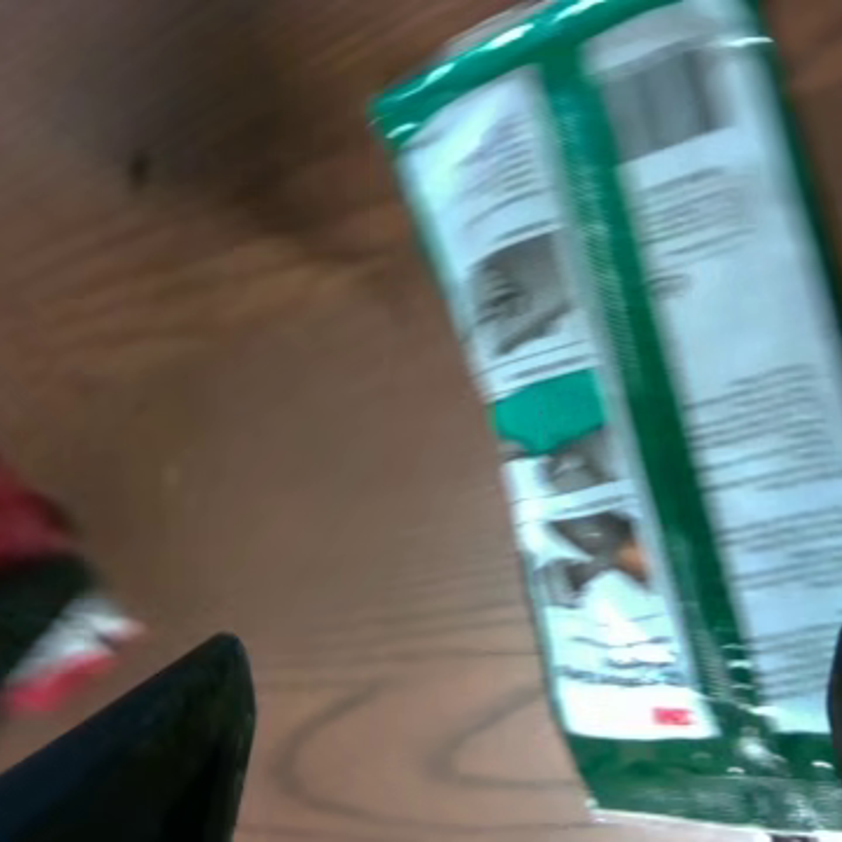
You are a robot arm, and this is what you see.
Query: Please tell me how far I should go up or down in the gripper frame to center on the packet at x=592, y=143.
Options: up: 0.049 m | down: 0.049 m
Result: up: 0.049 m
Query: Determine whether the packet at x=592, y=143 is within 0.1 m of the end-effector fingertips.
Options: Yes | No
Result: No
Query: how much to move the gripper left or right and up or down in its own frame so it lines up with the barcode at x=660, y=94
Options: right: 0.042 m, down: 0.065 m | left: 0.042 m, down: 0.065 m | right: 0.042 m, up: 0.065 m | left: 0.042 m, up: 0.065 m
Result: right: 0.042 m, up: 0.065 m
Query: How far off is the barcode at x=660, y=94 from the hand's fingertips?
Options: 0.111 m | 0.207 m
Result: 0.207 m
